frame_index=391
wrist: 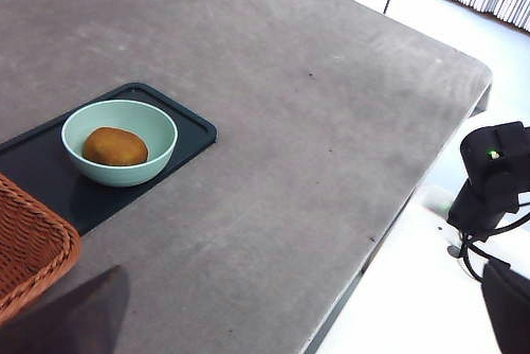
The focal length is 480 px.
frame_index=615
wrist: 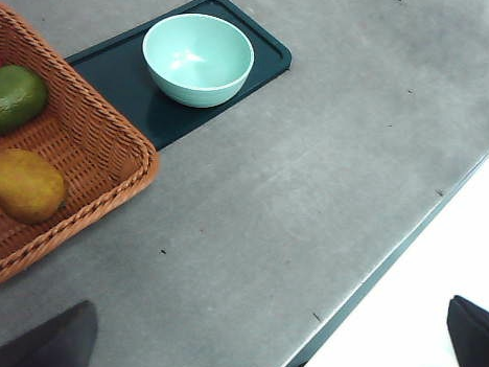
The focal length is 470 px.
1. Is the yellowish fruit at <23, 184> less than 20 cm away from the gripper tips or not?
Nope.
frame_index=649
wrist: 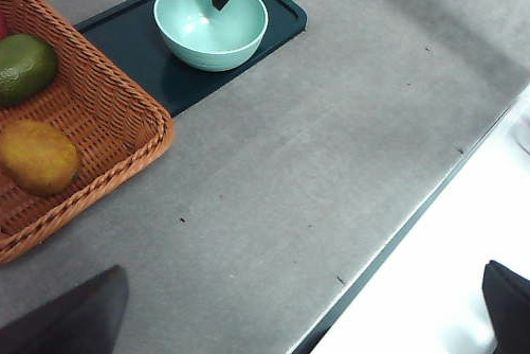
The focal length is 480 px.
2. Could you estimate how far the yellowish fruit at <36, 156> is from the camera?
Around 40.0 cm.
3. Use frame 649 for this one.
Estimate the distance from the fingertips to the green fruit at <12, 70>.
Around 43.1 cm.
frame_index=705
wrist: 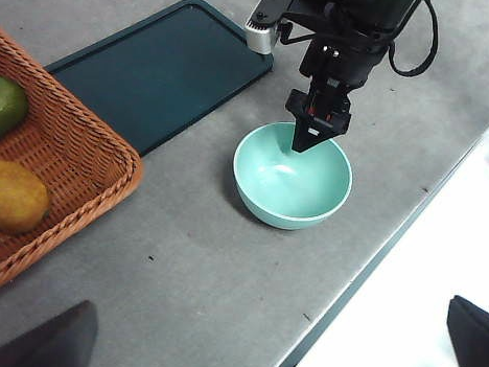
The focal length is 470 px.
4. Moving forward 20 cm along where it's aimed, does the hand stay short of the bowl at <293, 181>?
Yep.
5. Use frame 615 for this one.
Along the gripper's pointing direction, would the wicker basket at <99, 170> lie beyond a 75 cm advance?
Nope.
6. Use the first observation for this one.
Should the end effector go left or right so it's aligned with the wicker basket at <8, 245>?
Left.
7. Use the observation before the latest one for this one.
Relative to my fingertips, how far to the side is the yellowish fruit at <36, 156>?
Left 22.6 cm.
